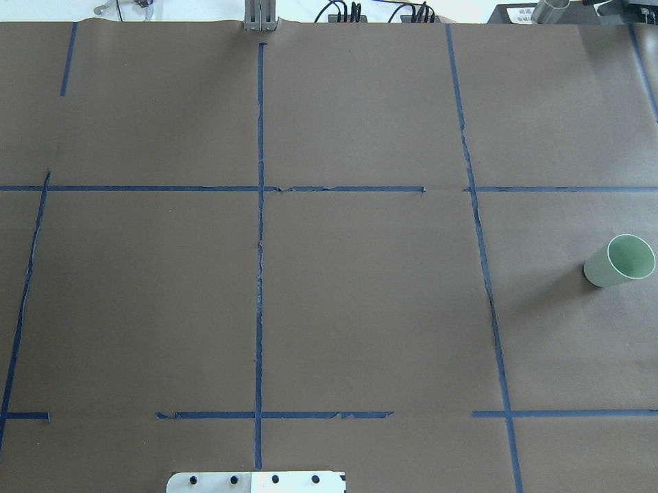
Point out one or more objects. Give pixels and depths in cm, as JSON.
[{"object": "small metal cup", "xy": [546, 11], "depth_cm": 107.5}]
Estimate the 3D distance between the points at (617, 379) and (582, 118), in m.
0.510
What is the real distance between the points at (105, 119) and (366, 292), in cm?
60.8
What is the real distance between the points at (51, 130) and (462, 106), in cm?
82.7
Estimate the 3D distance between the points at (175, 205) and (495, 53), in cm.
75.2
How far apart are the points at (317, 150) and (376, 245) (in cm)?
22.4
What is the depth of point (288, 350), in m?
0.792
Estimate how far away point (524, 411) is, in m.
0.762
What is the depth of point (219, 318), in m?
0.811
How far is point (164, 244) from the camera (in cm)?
85.9
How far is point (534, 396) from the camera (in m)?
0.768
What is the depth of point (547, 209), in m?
0.890
